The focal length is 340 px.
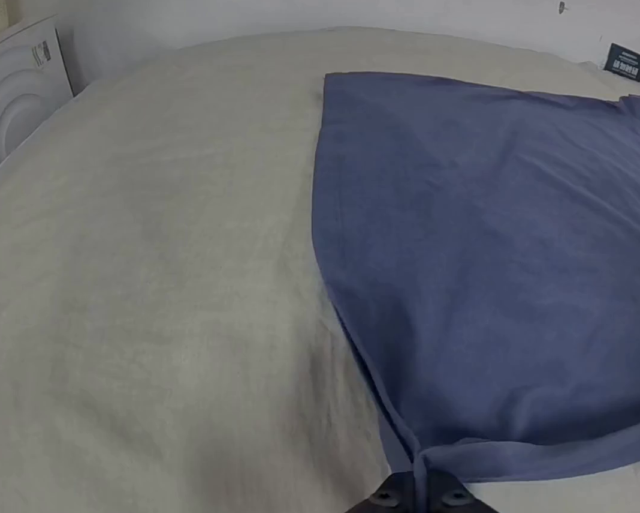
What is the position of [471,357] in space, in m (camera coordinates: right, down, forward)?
(0.074, 0.049, 0.150)

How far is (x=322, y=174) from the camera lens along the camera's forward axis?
10.64 inches

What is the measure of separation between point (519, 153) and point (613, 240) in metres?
0.123

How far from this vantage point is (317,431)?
0.455ft

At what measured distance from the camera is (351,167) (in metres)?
0.273

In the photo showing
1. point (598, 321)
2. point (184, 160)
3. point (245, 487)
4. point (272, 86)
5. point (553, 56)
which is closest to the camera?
point (245, 487)

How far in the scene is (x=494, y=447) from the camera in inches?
4.45

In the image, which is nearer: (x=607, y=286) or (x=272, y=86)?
(x=607, y=286)

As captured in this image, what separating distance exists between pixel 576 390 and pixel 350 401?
0.117 meters

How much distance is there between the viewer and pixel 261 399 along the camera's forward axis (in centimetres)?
15.3

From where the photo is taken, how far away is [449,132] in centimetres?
30.7

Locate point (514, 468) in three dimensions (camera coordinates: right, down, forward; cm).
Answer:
(7.9, 9.0, 10.8)

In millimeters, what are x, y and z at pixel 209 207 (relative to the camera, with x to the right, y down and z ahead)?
(-86, -39, 260)

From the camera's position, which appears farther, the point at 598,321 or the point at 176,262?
the point at 176,262

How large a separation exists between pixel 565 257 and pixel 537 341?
0.077 m

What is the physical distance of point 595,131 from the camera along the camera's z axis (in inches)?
13.04

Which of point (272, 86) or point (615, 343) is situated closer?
point (615, 343)

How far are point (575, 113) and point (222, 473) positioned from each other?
556 mm

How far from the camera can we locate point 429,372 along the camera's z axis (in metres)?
0.148

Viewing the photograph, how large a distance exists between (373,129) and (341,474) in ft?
0.953

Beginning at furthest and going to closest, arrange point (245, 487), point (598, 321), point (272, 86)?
point (272, 86)
point (598, 321)
point (245, 487)

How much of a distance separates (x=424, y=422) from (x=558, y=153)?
0.305 metres

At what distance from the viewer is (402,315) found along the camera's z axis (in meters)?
0.171
